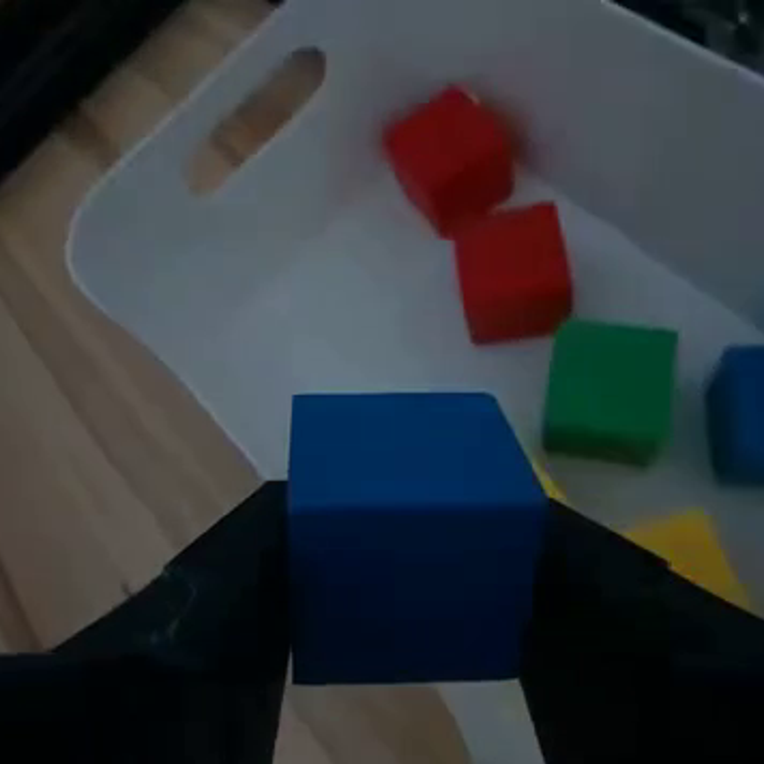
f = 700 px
Operator: If a crop mistakenly cut the red block near (509, 245) out of the photo, which half was kept, right or left?
[A] left [B] right
Robot: [A] left
Operator: A robot ignoring depth compares the image sizes of the brick near (610, 389) and the small blue cube near (419, 503). Would it overestimate or underestimate the true size of the small blue cube near (419, 503) relative to the brick near (610, 389)?
[A] underestimate [B] overestimate
Robot: [B] overestimate
Operator: If a second camera were placed far out along the first camera's view direction, facing back at it, which object would it see as closer, the red block near (509, 245) or the small blue cube near (419, 503)?
[A] the red block [B] the small blue cube
Robot: [A] the red block
Operator: If you push the red block near (509, 245) toward the centre of the photo, on which side of it are you, left or right?
[A] right [B] left
Robot: [A] right
Operator: If one person said the small blue cube near (419, 503) is left of the brick near (610, 389) and another said the brick near (610, 389) is left of the small blue cube near (419, 503), which claim would be wrong, the first claim or the second claim?
[A] the first claim [B] the second claim
Robot: [B] the second claim
Operator: Which side of centre, left or right, is the only one the brick near (610, 389) is present in?
[A] right [B] left
Robot: [A] right
